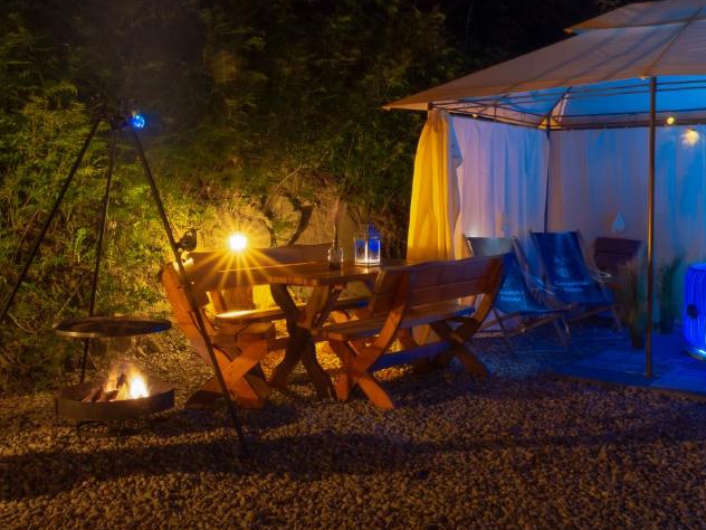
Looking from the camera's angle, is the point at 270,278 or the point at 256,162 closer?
the point at 270,278

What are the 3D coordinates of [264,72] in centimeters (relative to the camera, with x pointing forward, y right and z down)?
(687, -74, -161)

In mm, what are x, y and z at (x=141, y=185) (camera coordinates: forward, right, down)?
(5432, -1409, -531)

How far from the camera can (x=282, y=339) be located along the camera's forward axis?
4.88 m

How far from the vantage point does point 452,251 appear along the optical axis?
635 centimetres

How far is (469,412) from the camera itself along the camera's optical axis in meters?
4.61

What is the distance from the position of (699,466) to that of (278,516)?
1.93 meters

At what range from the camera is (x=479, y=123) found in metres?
7.16

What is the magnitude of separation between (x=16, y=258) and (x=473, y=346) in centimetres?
351

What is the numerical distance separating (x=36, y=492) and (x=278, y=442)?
115cm

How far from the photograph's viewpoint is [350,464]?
12.0ft

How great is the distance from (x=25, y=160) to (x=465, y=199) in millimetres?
3670

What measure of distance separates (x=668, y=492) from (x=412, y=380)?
6.82 feet

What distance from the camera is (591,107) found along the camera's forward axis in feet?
26.7

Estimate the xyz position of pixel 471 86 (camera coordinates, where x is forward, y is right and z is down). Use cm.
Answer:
(606, 85, -129)

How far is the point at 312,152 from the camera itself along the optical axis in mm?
7056

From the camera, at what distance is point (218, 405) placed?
4.57 metres

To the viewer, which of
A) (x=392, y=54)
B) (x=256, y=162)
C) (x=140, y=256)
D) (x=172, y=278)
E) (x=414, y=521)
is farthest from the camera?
(x=392, y=54)

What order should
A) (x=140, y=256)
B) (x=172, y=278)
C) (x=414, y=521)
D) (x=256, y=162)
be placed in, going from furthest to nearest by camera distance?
(x=256, y=162) → (x=140, y=256) → (x=172, y=278) → (x=414, y=521)

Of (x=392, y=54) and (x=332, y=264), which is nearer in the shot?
(x=332, y=264)

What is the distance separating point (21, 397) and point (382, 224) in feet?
13.5

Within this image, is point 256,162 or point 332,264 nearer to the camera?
point 332,264

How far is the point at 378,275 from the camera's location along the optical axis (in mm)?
4642
